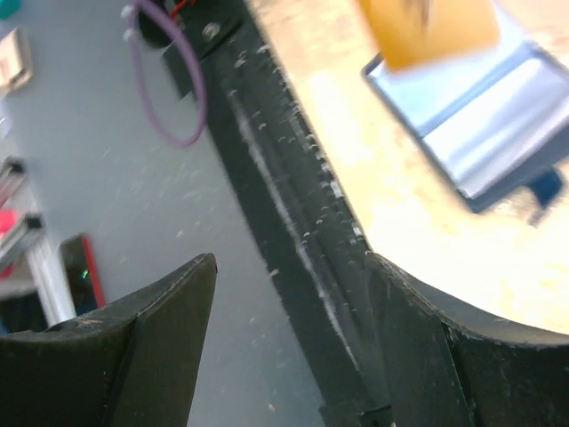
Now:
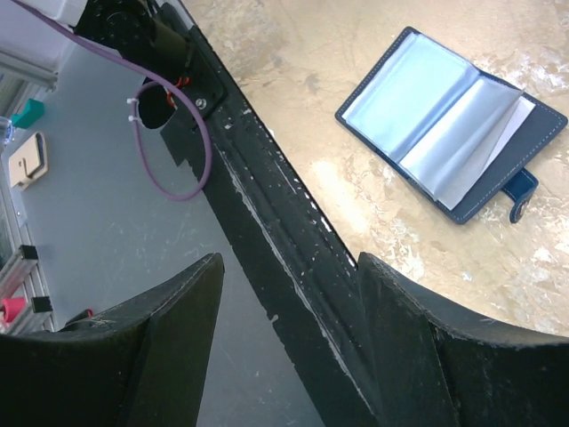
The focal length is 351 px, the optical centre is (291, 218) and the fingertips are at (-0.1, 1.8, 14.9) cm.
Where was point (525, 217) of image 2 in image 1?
[544, 216]
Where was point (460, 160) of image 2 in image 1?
[494, 149]
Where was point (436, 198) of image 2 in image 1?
[458, 186]
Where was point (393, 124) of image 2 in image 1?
[425, 96]
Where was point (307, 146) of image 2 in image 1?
[327, 99]
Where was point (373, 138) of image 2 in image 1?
[401, 106]
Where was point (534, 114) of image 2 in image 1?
out of view
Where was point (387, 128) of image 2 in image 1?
[418, 99]
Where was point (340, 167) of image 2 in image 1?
[360, 128]
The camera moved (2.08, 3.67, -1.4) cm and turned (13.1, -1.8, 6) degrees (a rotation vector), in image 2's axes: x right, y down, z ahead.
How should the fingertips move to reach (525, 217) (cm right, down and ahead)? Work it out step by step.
Same point in image 1: (544, 216)
Lens distortion: small
Corrected for the turn = (544, 216) rotated by (-13.1, 1.8, -6) degrees = (568, 270)
Parallax in y = 270 - 217 = 53 px
Pixels from centre = 270 - 218 = 52 px
Depth = (focal length · move down - pixels from centre · move ahead) / parallax = (351 · 3.67 - 52 · (-1.4)) / 53 = (1288.17 - (-72.8)) / 53 = 1360.97 / 53 = 25.7 cm
Right of the camera ≈ 17.3 cm
Down from the camera ≈ -0.1 cm
From the fingertips = (right, down, depth) - fingertips = (17.3, -0.1, 25.7) - (-0.1, 1.8, 14.9) = (17.4, -1.9, 10.8) cm
Is that point where the fingertips would close? no
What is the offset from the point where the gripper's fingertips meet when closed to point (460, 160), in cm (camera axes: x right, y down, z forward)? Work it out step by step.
Same point in image 1: (494, 149)
Lens distortion: small
Corrected for the turn = (494, 149) rotated by (-13.1, 1.8, -6) degrees = (499, 208)
Parallax in y = 208 - 160 = 48 px
Pixels from centre = 208 - 218 = -10 px
Depth = (focal length · move down - pixels from centre · move ahead) / parallax = (351 · 3.67 - (-10) · (-1.4)) / 48 = (1288.17 - 14) / 48 = 1274.17 / 48 = 26.5 cm
Right of the camera ≈ 12.9 cm
Down from the camera ≈ -4.5 cm
From the fingertips = (right, down, depth) - fingertips = (12.9, -4.5, 26.5) - (-0.1, 1.8, 14.9) = (13.0, -6.3, 11.6) cm
Is that point where the fingertips would close? no
